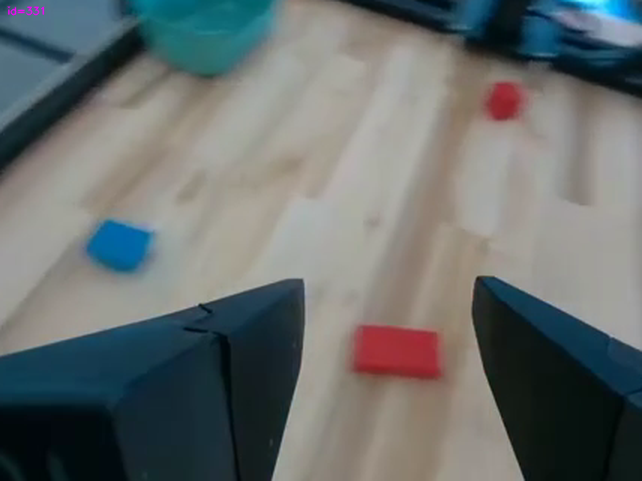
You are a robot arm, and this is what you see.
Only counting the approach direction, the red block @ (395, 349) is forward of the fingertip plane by 19.4 centimeters.
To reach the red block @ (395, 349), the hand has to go right.
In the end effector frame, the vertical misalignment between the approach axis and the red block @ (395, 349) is 15.0 centimeters down.
